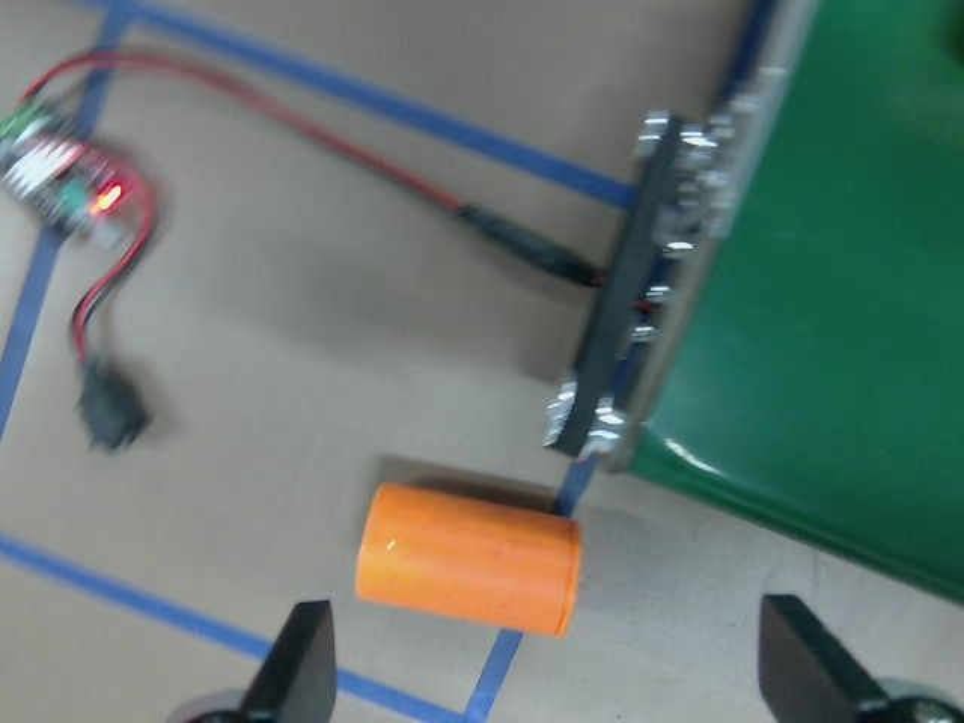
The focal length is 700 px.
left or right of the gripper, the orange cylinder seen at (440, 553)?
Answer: left
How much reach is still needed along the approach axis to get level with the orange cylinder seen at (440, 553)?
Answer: 9.4 cm
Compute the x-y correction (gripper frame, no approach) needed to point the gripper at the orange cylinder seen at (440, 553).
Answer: left by 3.0 cm / down by 2.3 cm
